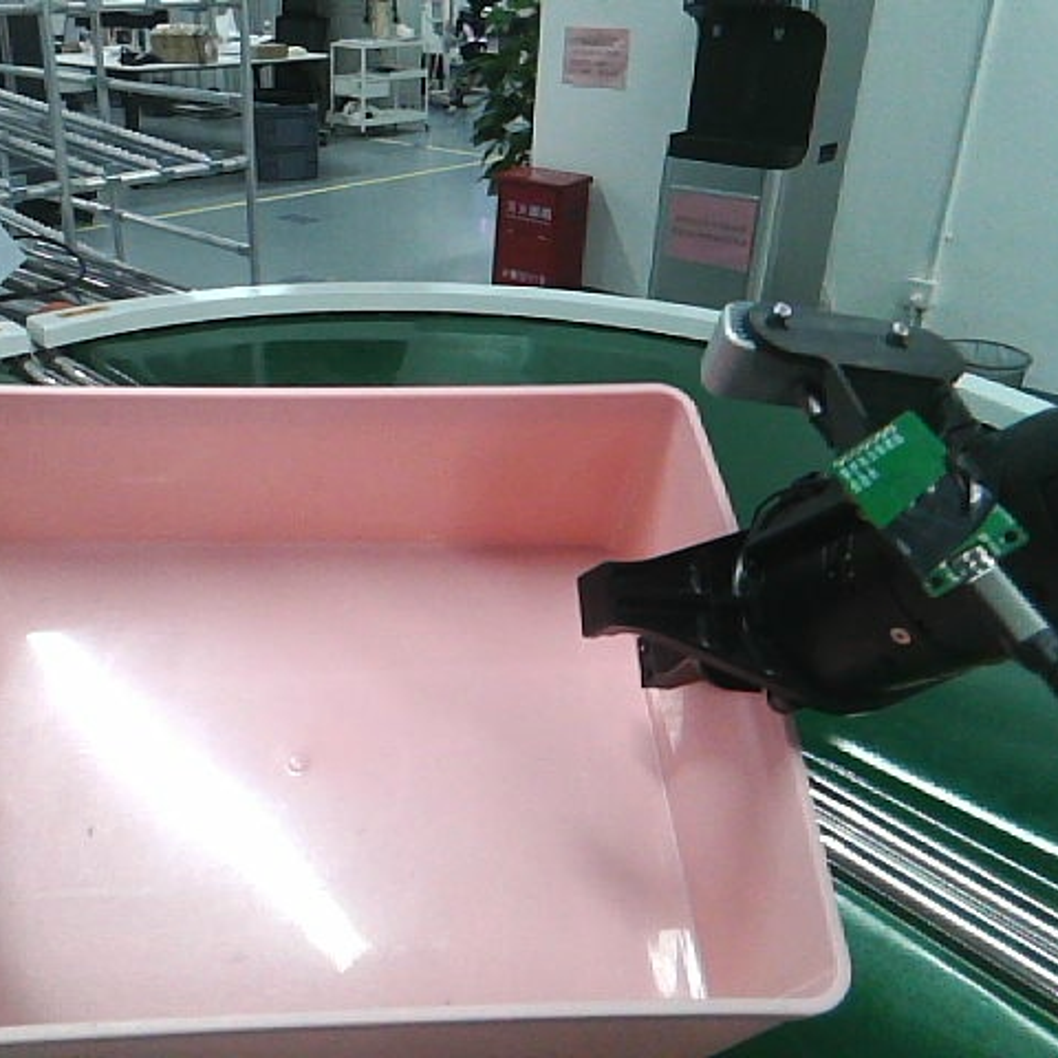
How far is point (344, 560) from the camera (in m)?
0.506
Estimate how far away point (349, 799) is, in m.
0.434
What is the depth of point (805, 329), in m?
0.342
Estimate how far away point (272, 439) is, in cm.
45.4
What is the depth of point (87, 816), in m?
0.429
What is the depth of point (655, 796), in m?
0.440
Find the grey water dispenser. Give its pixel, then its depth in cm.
(748, 203), 331.4 cm
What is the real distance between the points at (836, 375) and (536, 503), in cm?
18.0
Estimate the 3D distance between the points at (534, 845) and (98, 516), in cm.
23.7
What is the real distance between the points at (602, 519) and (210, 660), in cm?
19.0
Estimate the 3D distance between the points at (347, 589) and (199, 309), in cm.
129.9
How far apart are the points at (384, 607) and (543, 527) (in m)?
0.083
